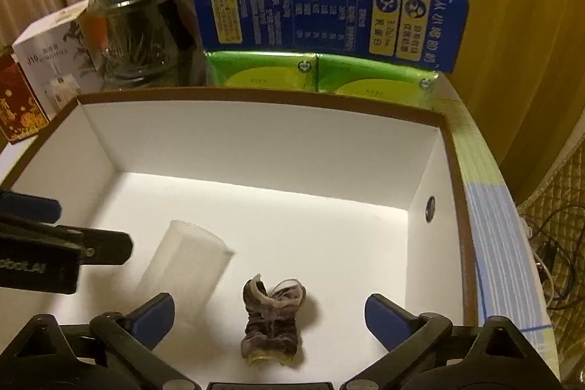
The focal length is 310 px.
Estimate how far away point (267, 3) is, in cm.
25.8
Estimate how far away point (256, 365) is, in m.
0.220
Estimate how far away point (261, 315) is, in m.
0.203
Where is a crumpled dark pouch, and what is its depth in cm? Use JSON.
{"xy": [273, 320], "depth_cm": 20.0}
